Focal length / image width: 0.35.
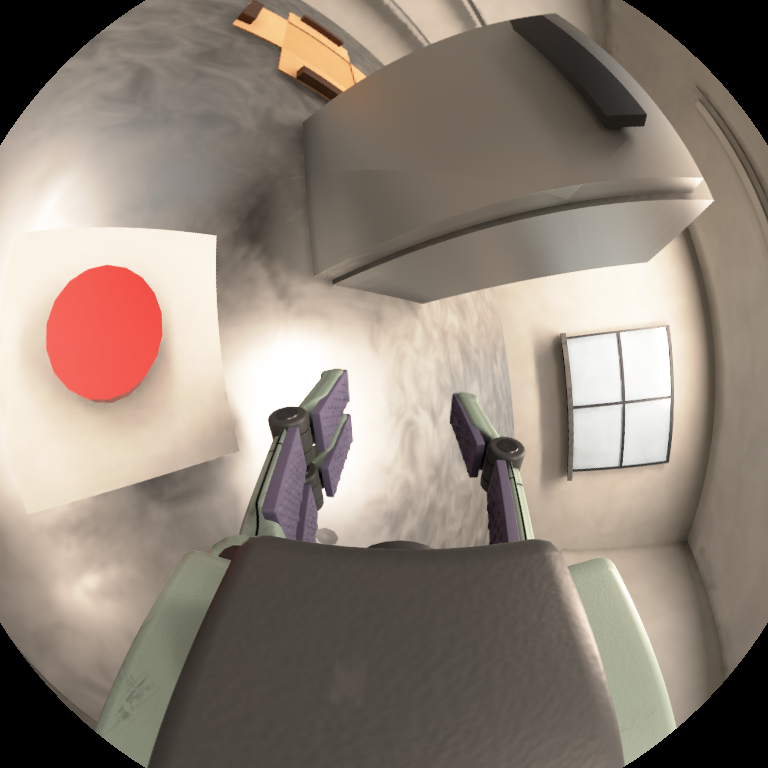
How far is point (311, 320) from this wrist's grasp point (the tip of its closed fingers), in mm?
122

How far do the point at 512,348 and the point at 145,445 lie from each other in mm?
2797

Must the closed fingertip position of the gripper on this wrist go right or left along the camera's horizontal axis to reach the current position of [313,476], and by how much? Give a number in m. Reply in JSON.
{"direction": "left", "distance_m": 0.036}

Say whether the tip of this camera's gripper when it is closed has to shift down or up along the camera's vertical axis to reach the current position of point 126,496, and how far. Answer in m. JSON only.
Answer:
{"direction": "down", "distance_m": 0.038}

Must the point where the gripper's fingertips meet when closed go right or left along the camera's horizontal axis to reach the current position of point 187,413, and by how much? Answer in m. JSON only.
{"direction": "left", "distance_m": 0.100}

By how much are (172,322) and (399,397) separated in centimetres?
23.8

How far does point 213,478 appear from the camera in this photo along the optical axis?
13.1 cm

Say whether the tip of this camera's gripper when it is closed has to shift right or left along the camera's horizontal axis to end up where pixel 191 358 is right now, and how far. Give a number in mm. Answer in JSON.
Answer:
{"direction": "left", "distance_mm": 101}

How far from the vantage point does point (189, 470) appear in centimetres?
12.0

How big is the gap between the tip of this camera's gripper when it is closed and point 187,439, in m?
0.104

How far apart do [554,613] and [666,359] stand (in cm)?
301.6

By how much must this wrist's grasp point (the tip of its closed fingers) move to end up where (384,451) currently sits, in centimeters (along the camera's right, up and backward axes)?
(-0.8, -4.9, -13.8)

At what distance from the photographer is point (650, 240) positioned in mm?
135

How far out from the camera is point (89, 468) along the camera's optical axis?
60mm

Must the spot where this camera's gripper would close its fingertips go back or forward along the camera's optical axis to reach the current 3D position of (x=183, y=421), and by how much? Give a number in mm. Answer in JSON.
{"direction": "back", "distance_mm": 29}

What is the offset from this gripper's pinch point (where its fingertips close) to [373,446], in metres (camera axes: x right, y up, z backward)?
(-0.018, -0.041, -0.125)

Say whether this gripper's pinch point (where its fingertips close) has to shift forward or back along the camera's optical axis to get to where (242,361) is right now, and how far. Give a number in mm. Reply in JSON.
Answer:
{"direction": "forward", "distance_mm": 25}

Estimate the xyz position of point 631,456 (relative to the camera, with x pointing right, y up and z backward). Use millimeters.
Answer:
(2427, -711, -1824)

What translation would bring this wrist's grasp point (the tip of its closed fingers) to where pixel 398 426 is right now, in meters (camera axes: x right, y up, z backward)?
(0.008, -0.027, -0.164)

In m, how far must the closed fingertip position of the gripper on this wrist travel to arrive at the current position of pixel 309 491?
0.056
